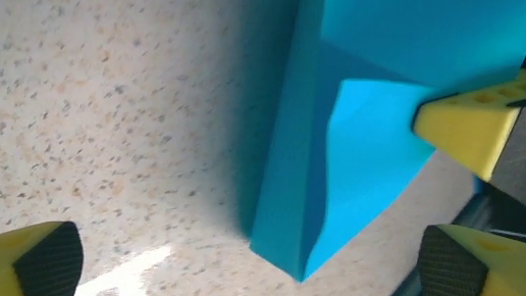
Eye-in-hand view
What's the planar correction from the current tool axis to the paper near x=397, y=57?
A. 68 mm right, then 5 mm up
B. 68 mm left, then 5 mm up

A

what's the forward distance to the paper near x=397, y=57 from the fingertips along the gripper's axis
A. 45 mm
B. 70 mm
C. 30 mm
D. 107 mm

D

